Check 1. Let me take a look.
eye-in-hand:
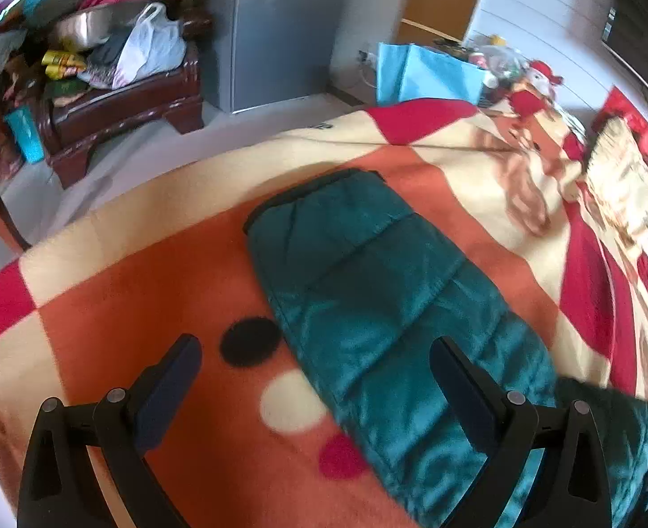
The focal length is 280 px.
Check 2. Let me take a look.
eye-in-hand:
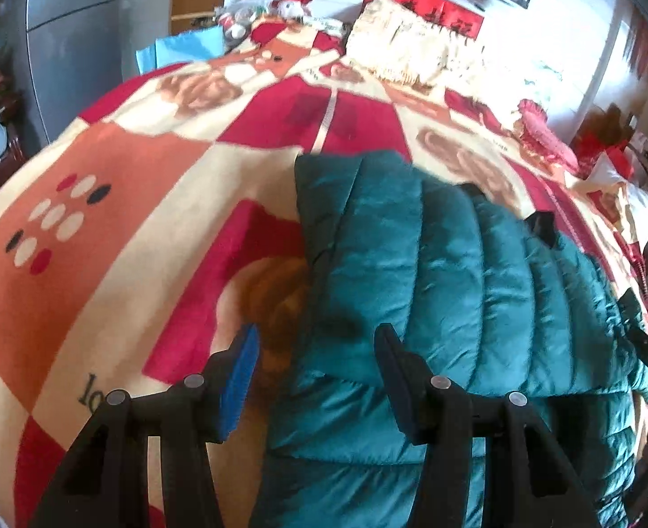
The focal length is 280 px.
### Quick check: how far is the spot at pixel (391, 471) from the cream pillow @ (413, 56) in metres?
about 1.069 meters

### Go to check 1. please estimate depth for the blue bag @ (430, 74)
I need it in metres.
about 0.582 meters

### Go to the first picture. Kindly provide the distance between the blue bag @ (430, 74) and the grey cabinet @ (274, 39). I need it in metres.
about 0.693 meters

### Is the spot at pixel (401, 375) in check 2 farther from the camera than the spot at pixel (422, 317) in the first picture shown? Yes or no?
no

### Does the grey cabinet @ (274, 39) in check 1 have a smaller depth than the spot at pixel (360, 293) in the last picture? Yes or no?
no

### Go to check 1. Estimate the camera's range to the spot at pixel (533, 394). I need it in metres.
about 0.120 meters

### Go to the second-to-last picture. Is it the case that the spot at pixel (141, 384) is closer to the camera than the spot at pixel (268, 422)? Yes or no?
yes

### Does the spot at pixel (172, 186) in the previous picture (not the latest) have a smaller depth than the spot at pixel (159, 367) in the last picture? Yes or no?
no

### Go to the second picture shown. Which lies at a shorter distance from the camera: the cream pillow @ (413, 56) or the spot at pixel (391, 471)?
the spot at pixel (391, 471)

